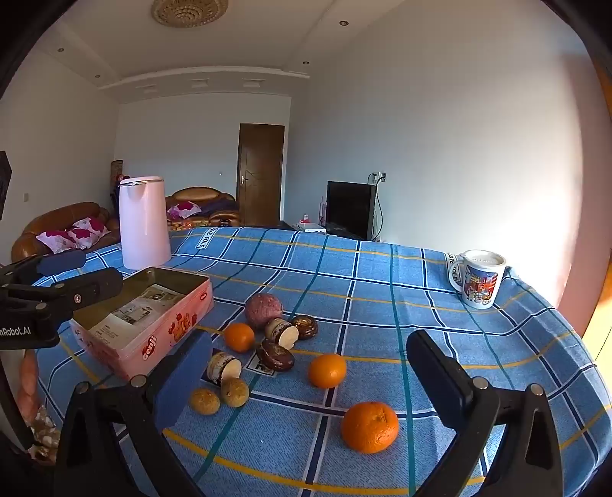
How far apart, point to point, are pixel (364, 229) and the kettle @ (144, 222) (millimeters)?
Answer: Looks like 1558 mm.
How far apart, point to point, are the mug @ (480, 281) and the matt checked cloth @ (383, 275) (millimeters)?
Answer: Looks like 207 mm.
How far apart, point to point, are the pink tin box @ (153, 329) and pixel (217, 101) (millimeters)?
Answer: Looks like 4727 mm.
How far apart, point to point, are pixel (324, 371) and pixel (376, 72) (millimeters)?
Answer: Looks like 2309 mm.
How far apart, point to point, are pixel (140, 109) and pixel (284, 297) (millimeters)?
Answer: Looks like 4959 mm.
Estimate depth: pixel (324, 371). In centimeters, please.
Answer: Roughly 20.7 cm.
